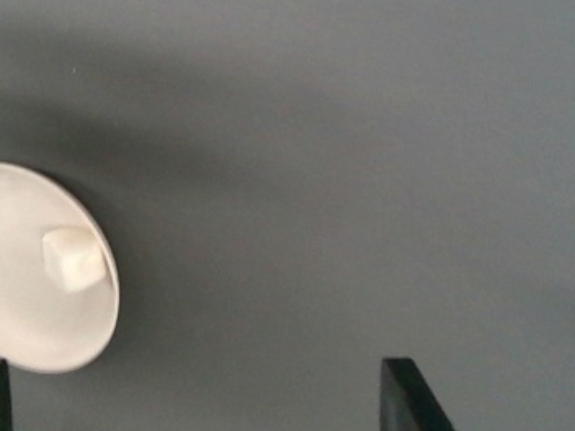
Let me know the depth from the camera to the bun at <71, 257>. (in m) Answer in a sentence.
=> Looking through the camera, the bun at <71, 257> is about 0.53 m away.
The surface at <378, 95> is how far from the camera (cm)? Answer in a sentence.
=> From the lens, the surface at <378, 95> is about 43 cm away.
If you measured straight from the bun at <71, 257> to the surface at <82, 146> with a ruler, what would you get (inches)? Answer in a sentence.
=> The vector from the bun at <71, 257> to the surface at <82, 146> has a length of 4 in.
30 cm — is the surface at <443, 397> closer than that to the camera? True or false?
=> False.
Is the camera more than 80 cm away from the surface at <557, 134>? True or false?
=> False.
